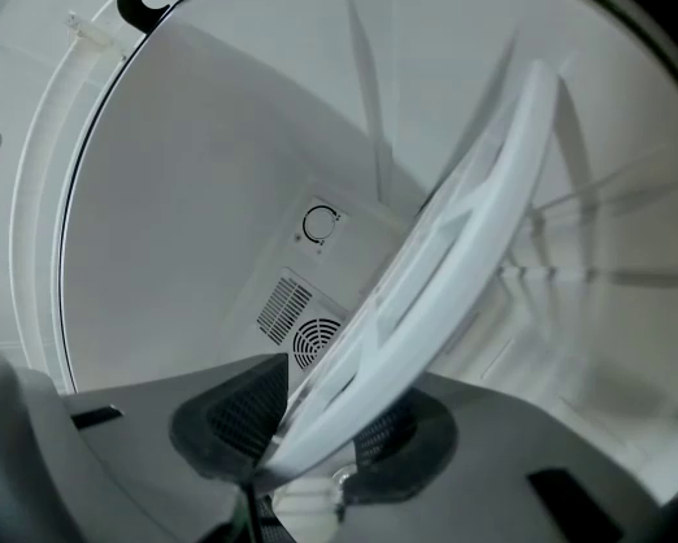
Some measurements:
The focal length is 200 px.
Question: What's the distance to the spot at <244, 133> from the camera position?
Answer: 11.4 cm

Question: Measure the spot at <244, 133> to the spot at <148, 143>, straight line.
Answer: 6.8 cm

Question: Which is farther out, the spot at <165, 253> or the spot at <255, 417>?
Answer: the spot at <165, 253>

